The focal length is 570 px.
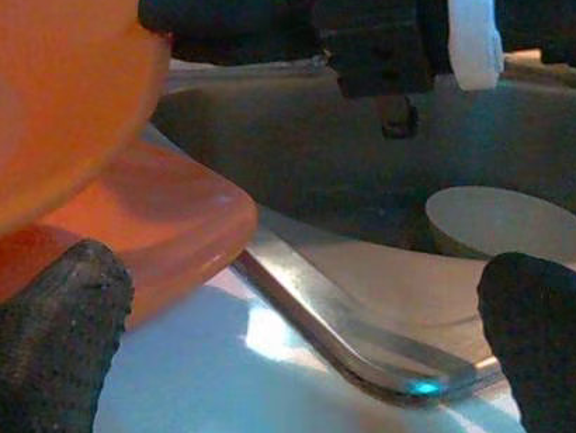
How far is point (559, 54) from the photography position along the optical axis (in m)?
0.139

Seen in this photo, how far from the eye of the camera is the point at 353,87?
16.5 cm

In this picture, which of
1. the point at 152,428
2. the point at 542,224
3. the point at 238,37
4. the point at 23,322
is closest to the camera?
the point at 23,322

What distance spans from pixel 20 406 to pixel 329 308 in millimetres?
108

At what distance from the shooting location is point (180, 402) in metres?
0.128

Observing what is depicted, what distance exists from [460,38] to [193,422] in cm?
10.3

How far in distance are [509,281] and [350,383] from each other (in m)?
0.059

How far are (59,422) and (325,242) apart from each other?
149 mm

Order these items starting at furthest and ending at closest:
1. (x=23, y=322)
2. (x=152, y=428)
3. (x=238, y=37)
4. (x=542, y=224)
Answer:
(x=542, y=224) → (x=238, y=37) → (x=152, y=428) → (x=23, y=322)

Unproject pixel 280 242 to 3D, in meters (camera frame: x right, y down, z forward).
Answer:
(-0.003, 0.009, 0.195)

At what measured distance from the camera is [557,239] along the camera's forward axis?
553 millimetres

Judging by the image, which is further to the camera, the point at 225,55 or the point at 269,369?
the point at 225,55

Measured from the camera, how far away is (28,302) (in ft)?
0.236

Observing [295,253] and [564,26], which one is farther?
[295,253]

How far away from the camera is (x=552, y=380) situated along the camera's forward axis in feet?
0.262

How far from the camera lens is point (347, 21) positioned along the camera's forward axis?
0.139 m

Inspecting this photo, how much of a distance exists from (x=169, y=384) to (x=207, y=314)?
29 millimetres

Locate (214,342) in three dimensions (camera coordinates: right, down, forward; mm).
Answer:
(-20, 34, 149)

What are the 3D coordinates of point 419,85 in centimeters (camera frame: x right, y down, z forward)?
(3.4, -3.4, 15.2)

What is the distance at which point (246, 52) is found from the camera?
0.179 metres

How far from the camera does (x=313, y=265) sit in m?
0.189

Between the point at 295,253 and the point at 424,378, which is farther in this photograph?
the point at 295,253

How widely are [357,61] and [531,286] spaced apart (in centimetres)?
8.3
